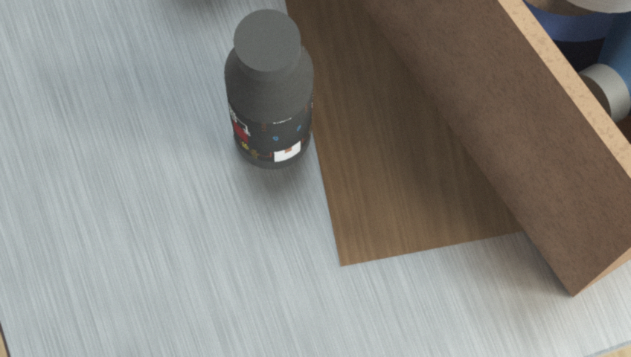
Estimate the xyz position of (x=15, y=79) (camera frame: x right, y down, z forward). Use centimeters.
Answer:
(-16.6, -5.5, 70.3)

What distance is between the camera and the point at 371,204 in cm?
68.5

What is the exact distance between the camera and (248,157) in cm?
68.3

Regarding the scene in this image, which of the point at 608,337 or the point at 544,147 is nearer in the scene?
the point at 544,147

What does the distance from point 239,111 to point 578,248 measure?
17.7 cm

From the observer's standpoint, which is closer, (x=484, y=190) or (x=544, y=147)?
(x=544, y=147)

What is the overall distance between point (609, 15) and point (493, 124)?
0.304 ft

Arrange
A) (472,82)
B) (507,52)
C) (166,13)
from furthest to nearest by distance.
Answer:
(166,13) > (472,82) > (507,52)

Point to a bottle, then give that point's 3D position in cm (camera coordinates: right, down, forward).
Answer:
[269, 90], at (-2.1, -4.1, 58.6)

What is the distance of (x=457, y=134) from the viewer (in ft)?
2.276

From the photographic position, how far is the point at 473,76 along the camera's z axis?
61.7cm

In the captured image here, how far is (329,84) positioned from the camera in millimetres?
703

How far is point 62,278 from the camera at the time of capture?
0.673m

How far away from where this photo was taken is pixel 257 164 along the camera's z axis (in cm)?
68.8

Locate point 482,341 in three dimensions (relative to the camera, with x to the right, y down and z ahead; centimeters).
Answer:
(8.7, 8.5, 66.8)

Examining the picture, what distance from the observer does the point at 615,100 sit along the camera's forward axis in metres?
0.602

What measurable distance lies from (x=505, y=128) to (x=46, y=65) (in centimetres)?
26.0

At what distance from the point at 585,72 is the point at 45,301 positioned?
0.300 metres
